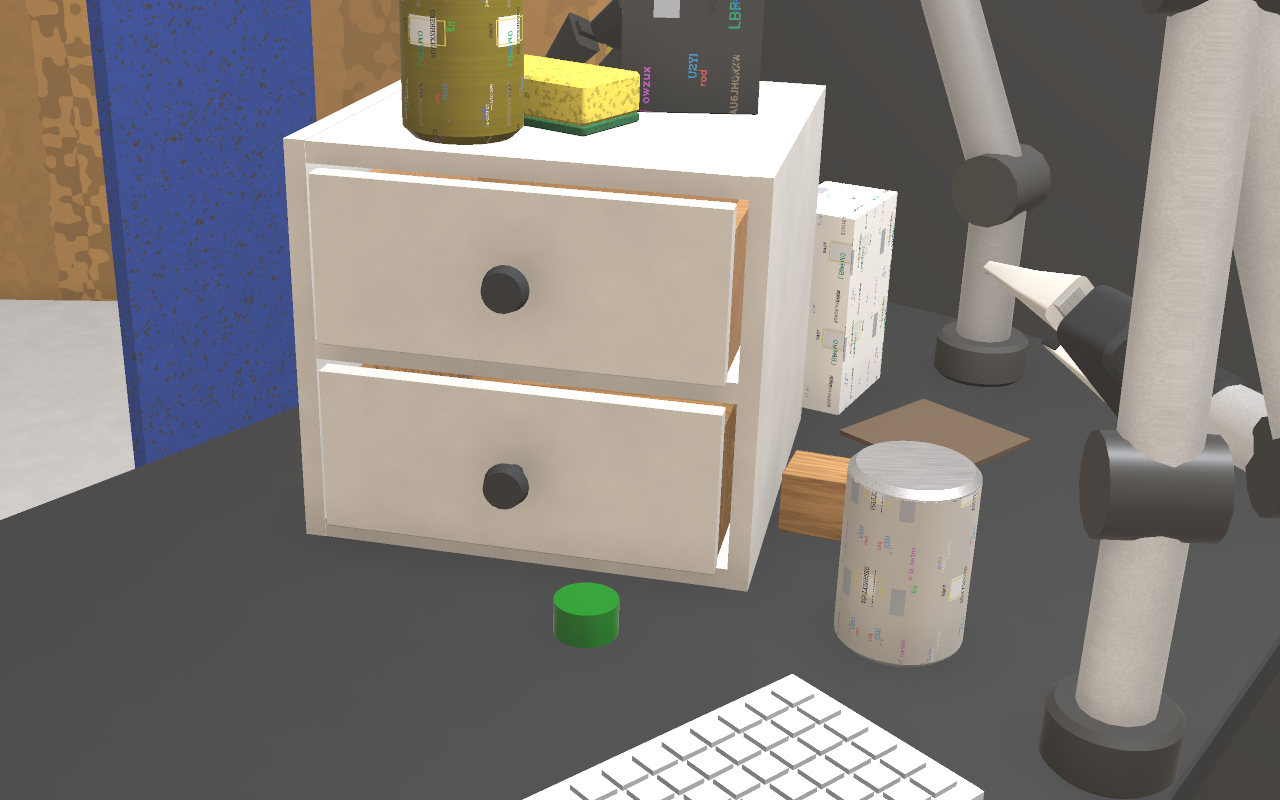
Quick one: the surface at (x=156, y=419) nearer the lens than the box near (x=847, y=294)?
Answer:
No
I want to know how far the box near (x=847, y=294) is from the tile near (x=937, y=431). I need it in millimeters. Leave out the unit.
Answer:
125
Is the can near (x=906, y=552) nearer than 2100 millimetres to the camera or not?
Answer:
Yes
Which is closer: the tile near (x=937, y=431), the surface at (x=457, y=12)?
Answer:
surface at (x=457, y=12)
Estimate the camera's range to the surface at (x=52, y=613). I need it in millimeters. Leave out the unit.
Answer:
887
